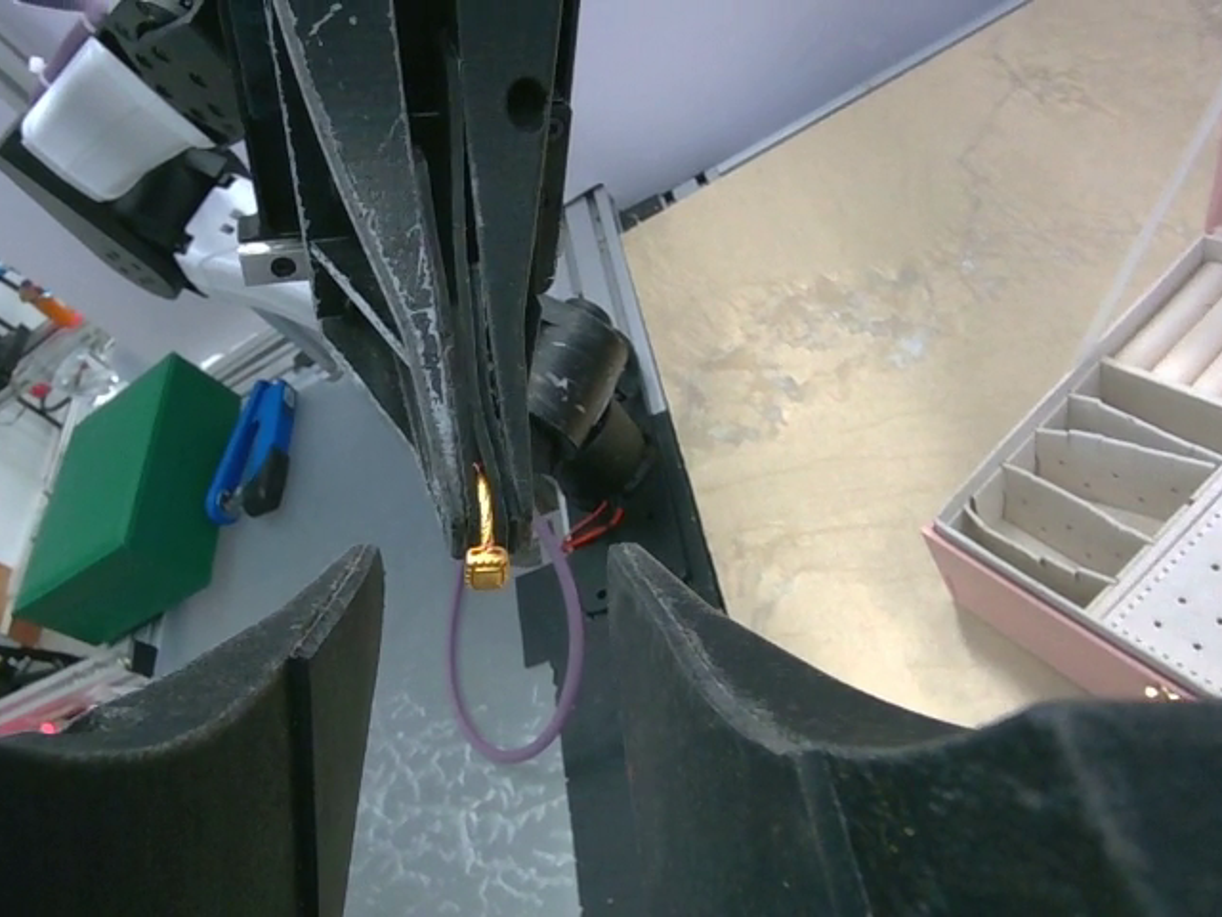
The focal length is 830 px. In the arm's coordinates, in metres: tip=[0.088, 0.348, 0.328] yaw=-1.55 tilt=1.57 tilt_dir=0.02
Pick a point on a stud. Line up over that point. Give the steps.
Stud: at (487, 556)
Going straight down, the gripper lands at: (493, 556)
Gap right in the picture ~ 0.002 m
Gap up in the picture ~ -0.003 m
Picture right, in the arm's axes = (cos(yaw), sin(yaw)) = (cos(-1.55), sin(-1.55)) = (0.021, -1.000)
Picture up, in the arm's axes = (-sin(yaw), cos(yaw)) = (1.000, 0.021)
Move = gap right * picture right + gap up * picture up = 0.002 * (0.021, -1.000) + (-0.003) * (1.000, 0.021) = (-0.003, -0.002) m
Goal = tip + move = (0.088, 0.348) + (-0.003, -0.002) = (0.085, 0.346) m
Length of the move = sqrt((-0.003)**2 + (-0.002)**2) = 0.004 m
Already lined up (within 0.02 m)? 0.004 < 0.02, so yes
